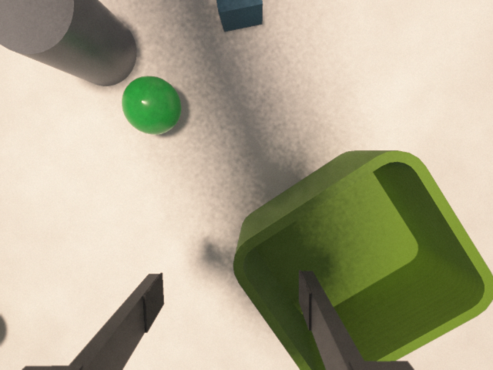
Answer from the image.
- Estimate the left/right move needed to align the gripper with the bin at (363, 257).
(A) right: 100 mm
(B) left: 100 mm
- A
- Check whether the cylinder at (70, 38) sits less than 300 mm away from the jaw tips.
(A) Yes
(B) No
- A
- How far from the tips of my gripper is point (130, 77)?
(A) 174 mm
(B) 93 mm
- A
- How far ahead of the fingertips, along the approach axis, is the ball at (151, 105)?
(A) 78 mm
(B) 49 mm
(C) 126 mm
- B
